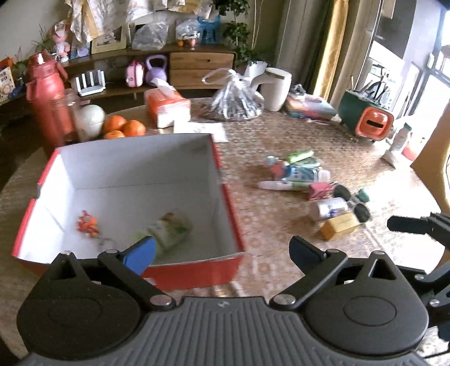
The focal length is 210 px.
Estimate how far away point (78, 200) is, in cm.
33.4
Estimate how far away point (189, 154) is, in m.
0.353
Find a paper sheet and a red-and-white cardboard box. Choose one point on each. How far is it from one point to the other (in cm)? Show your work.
Paper sheet: pixel (183, 127), depth ≈ 52.7 cm
Red-and-white cardboard box: pixel (127, 182), depth ≈ 36.5 cm
Difference across the image ≈ 16.4 cm
Depth difference = 52.7 - 36.5 = 16.2 cm
Straight-line distance = sqrt(difference across the image^2 + depth difference^2) = sqrt(16.4^2 + 16.2^2) = 23.1 cm
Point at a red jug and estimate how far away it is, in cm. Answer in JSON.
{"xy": [55, 130], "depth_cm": 32.0}
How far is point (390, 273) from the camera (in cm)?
6.1
